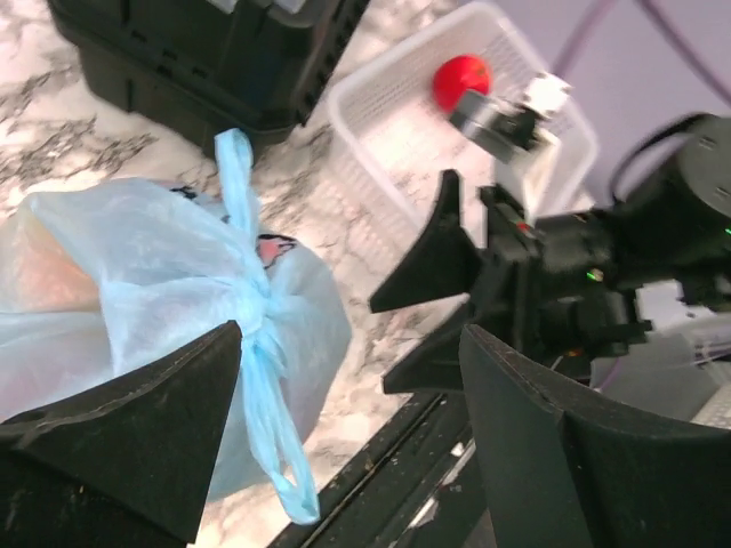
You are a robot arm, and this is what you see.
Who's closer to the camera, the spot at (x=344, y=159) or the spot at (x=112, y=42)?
the spot at (x=112, y=42)

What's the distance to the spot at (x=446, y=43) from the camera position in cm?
57.0 cm

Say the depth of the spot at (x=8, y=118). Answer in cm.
39.3 cm

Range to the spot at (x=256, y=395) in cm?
28.3 cm

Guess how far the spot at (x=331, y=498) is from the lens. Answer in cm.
43.1 cm

